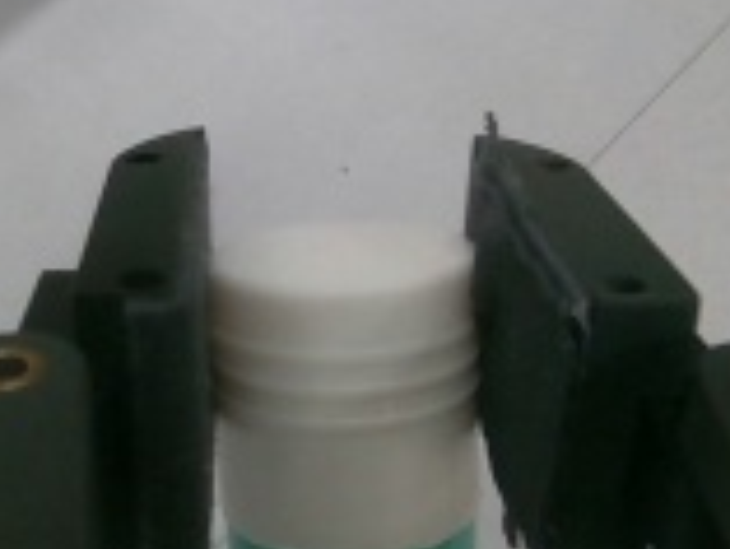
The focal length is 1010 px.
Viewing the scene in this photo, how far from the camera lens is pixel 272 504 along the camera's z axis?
0.094 m

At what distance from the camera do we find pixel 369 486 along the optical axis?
0.310 feet

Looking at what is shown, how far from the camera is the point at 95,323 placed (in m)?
0.083

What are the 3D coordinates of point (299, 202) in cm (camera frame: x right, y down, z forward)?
(-1.3, -1.4, 19.3)

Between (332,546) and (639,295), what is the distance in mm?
36

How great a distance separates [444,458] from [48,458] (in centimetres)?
4.4

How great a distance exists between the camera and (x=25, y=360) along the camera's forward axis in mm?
78

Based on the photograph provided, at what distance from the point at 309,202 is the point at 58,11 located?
0.218 ft

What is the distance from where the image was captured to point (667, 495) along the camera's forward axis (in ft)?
0.278

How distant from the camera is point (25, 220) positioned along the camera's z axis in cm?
18.1

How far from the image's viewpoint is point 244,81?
0.666 feet

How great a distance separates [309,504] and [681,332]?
3.6 cm

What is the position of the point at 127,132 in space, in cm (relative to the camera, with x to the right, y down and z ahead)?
(-4.6, -2.7, 19.3)

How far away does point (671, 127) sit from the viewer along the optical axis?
0.215 meters

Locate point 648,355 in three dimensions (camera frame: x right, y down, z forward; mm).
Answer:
(22, 7, 83)

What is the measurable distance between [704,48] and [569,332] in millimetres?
164

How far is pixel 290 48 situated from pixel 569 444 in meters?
0.141

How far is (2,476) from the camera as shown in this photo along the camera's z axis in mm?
65
